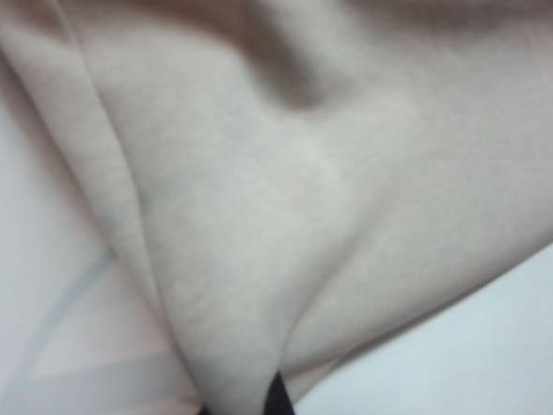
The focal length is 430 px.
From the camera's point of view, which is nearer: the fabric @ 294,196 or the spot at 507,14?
the fabric @ 294,196
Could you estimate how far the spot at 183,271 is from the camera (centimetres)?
11.0 cm
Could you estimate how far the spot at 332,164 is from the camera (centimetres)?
12.9 cm
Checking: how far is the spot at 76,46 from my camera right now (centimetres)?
11.4 cm
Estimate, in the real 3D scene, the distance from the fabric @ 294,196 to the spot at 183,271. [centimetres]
3.7 cm
